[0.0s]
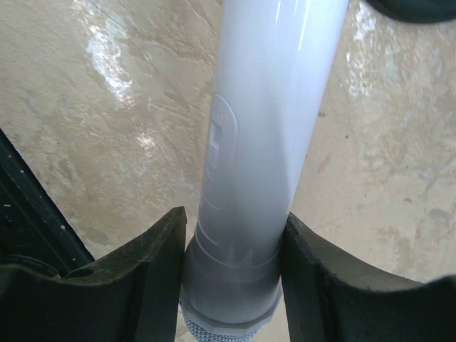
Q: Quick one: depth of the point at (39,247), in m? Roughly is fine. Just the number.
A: 0.22
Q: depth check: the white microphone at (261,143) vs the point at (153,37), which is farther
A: point at (153,37)
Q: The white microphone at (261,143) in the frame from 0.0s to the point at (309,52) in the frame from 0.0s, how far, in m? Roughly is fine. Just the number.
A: 0.03
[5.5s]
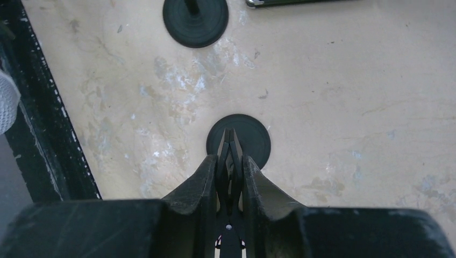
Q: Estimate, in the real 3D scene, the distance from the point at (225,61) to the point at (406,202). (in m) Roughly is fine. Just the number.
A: 0.41
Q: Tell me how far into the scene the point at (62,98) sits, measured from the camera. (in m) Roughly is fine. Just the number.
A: 0.40
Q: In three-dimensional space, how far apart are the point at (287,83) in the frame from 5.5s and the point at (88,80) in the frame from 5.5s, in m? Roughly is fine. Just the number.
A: 0.34
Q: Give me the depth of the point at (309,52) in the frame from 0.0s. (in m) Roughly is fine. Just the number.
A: 0.09
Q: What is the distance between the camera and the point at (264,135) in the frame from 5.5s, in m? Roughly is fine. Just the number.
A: 0.39
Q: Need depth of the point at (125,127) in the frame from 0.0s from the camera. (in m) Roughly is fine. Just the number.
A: 0.19
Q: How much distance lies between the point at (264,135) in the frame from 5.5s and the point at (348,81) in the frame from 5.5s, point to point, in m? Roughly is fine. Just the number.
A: 0.17
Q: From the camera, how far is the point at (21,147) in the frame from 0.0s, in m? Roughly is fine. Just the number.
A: 0.20
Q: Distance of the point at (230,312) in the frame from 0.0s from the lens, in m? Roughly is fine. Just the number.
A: 0.12
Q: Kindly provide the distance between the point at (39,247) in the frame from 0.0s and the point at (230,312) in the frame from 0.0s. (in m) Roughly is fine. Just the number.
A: 0.17
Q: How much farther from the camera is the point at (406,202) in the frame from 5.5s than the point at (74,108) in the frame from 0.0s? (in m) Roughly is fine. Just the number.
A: 0.22
